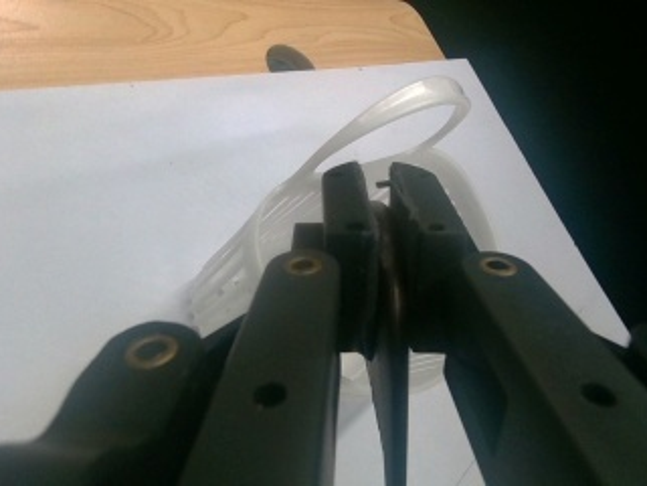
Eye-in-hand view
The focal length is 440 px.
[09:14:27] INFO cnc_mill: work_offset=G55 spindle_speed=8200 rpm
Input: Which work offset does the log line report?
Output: The log line reports work offset G55.
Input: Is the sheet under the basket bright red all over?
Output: No, the sheet under the basket is white.
Input: how far apart the handle near (391, 108) and point (407, 90)
Answer in a sentence.
Output: Measured in 3D, the distance from the handle near (391, 108) to point (407, 90) is 0.009 m.
Input: Are the camera and the handle near (391, 108) less than 0.29 m apart?
Output: yep
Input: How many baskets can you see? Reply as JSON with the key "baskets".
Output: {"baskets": 1}
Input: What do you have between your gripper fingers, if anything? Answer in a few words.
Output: A long, thin, dark object
Input: Please identify which of point (464, 146) and point (45, 53) is nearest the camera. Answer in a sentence.
Output: The nearer to the camera, of point (464, 146) and point (45, 53), is point (45, 53).
